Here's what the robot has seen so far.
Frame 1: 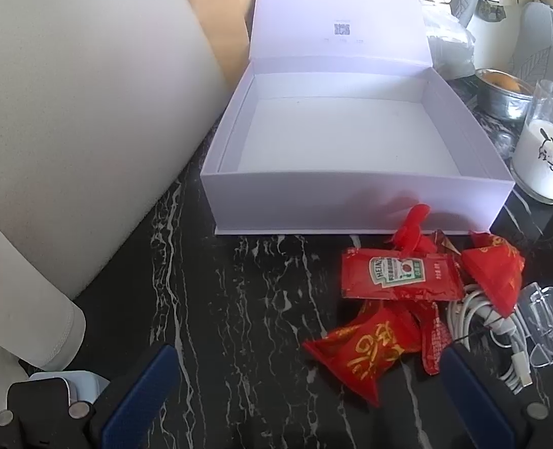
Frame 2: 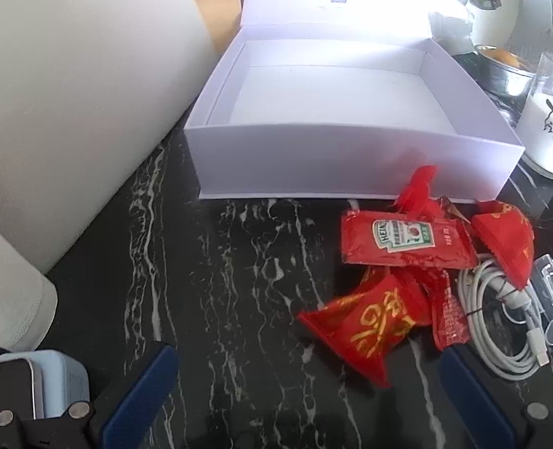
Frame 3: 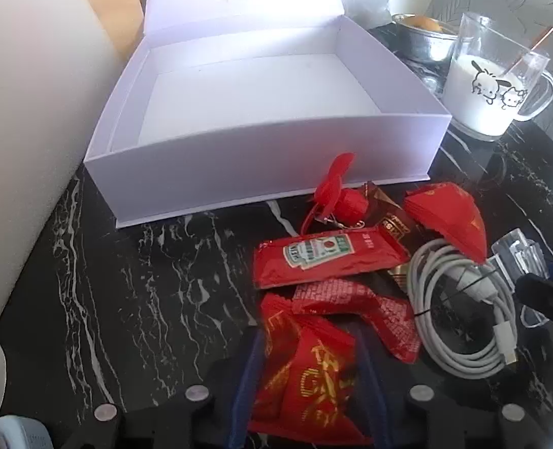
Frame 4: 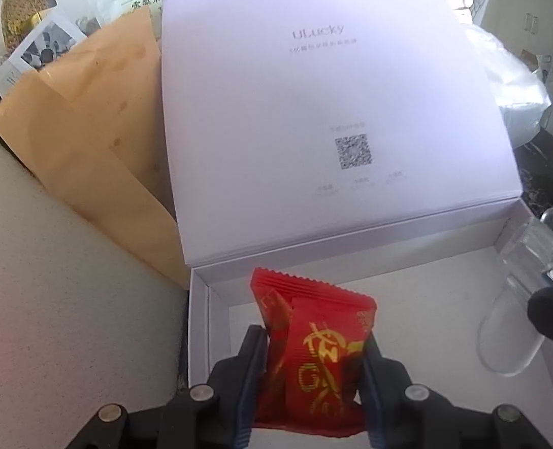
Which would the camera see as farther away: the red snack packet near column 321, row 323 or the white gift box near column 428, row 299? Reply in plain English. The white gift box lies farther out.
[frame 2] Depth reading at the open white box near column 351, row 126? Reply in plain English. About 6.5in from the camera.
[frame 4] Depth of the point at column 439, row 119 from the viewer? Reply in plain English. Roughly 6.6in.
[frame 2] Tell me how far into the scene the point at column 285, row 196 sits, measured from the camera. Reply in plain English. About 8.4in.
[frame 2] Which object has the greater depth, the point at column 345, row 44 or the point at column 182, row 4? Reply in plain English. The point at column 345, row 44 is farther.
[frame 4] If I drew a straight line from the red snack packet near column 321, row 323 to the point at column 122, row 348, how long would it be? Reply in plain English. About 5.5in, straight-line.
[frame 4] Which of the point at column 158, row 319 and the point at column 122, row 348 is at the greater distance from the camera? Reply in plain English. the point at column 158, row 319
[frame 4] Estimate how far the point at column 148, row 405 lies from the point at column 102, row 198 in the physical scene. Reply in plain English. 5.3in or so.
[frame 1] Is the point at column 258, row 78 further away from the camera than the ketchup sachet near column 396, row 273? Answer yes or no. yes
